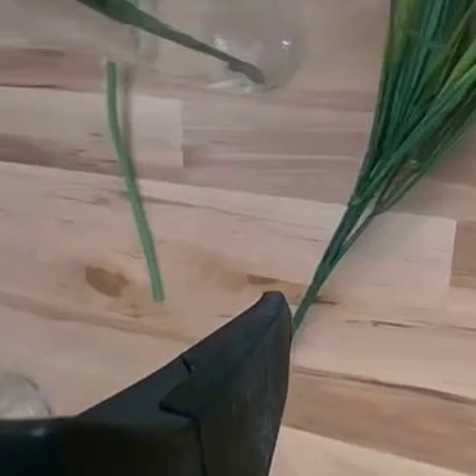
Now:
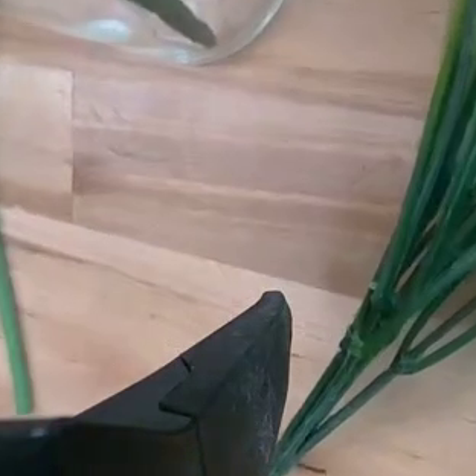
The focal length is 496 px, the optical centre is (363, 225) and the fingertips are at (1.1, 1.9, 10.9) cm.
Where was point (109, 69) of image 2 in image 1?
[203, 97]
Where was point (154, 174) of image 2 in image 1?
[232, 152]
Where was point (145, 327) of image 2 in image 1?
[230, 239]
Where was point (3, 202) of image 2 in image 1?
[141, 176]
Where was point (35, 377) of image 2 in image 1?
[163, 280]
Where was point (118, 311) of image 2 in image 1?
[214, 232]
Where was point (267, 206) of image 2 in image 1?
[298, 162]
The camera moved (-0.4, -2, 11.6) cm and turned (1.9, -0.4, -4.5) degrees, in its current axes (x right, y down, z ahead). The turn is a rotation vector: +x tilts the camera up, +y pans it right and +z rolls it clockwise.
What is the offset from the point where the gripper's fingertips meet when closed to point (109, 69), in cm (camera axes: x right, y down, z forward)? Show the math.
In image 1: (203, 97)
Lens distortion: small
Without the rotation = (203, 97) rotated by (-1.9, 0.4, 4.5) degrees = (218, 103)
Parallax in x = 218 - 109 = 109 px
Pixels from centre = 218 - 363 = -145 px
Depth = (focal length * move right - pixels from centre * move ahead) / parallax = (496 * (-0.4) - (-145) * 11.6) / 109 = (-198.4 - (-1682)) / 109 = 1483.6 / 109 = 13.6 cm
Right of the camera = (x - centre x) * depth / focal length = (109 - 363) * 13.6 / 496 = -7.0 cm
Down from the camera = (y - centre y) * depth / focal length = (69 - 225) * 13.6 / 496 = -4.3 cm
Offset = (right, down, depth) - fingertips = (-7.0, -4.3, 13.6) - (1.1, 1.9, 10.9) = (-8.1, -6.2, 2.7) cm
Would the fingertips close on that exact spot? no
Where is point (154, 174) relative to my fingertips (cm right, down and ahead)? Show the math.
In image 1: (232, 152)
Lens distortion: small
Without the rotation = (232, 152) rotated by (-1.9, 0.4, 4.5) degrees = (242, 159)
Parallax in x = 242 - 154 = 88 px
Pixels from centre = 242 - 363 = -121 px
Depth = (focal length * move right - pixels from centre * move ahead) / parallax = (496 * (-0.4) - (-121) * 11.6) / 88 = (-198.4 - (-1403.6)) / 88 = 1205.2 / 88 = 13.7 cm
Right of the camera = (x - centre x) * depth / focal length = (154 - 363) * 13.7 / 496 = -5.8 cm
Down from the camera = (y - centre y) * depth / focal length = (174 - 225) * 13.7 / 496 = -1.4 cm
Offset = (right, down, depth) - fingertips = (-5.8, -1.4, 13.7) - (1.1, 1.9, 10.9) = (-6.9, -3.3, 2.8) cm
Would the fingertips close on that exact spot? no
